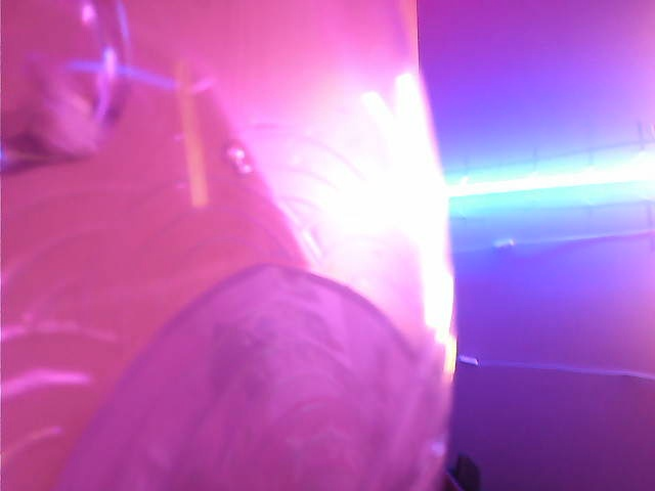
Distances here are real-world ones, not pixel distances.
the point at [612, 455]–the point at [597, 318] distance: 0.43m
depth at the point at [612, 455]: 1.47m
3D dist the point at [524, 198] to the point at [550, 275]: 0.28m
the point at [550, 275] camera depth: 1.60m
